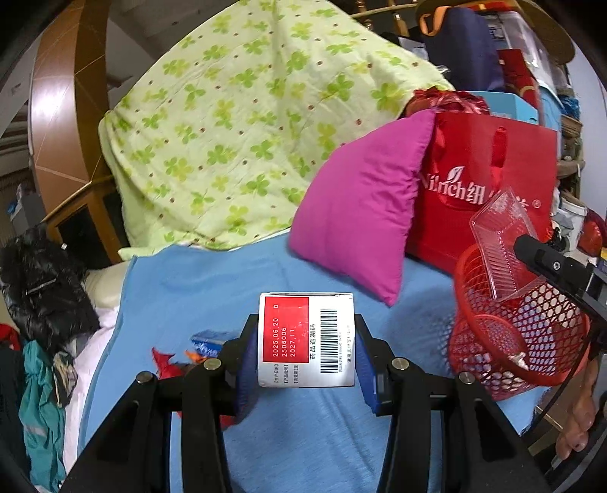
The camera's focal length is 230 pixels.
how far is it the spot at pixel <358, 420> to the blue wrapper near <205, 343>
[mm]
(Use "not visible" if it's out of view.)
251 mm.
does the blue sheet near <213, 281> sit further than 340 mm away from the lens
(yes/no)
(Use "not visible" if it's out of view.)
Yes.
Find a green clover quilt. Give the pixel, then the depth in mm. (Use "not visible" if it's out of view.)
<247, 125>, 868 mm
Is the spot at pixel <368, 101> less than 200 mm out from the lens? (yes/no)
No.
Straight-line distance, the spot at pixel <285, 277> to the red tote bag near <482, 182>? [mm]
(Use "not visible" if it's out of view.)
459 mm.
